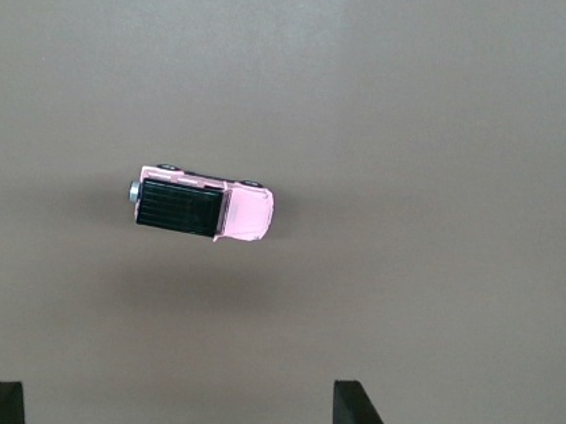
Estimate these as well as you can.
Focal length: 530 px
the toy seen at x=173, y=199 separation from fingertips = 29.8 centimeters
